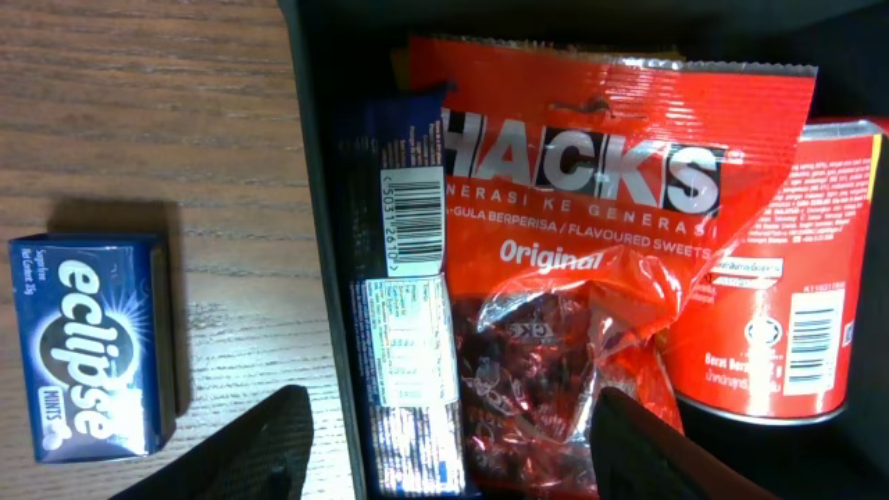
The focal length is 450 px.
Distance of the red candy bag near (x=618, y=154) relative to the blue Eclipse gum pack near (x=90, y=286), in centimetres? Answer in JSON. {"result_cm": 17.0}
